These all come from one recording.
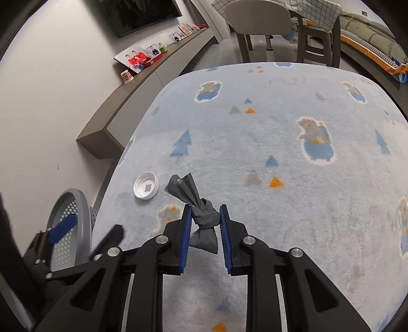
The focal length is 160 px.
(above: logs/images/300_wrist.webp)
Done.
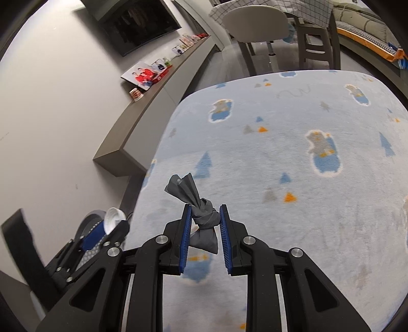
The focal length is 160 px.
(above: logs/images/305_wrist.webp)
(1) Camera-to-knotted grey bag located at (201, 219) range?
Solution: about 4.4 in
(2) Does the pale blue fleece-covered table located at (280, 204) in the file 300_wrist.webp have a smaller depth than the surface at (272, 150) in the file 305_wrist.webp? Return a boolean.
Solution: true
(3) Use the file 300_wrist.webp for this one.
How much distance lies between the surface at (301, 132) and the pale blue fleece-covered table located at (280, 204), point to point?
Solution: about 4.5 in
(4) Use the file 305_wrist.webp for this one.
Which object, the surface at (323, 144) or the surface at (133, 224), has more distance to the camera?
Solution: the surface at (133, 224)
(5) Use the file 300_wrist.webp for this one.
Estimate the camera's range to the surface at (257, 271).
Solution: about 2.2 in
